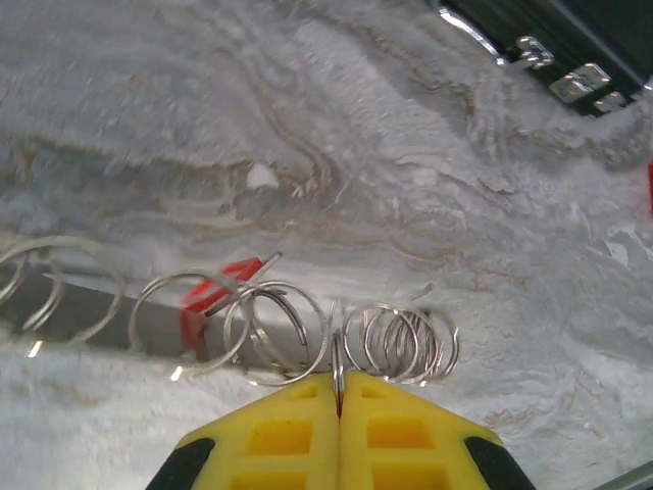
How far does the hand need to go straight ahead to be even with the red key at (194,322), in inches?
5.3 inches
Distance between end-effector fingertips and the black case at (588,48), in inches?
14.5 inches
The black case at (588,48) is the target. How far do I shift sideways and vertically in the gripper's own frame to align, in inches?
8.1 inches right, 3.1 inches up
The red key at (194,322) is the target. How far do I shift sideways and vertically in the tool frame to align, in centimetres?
8.8 centimetres left, 7.8 centimetres down
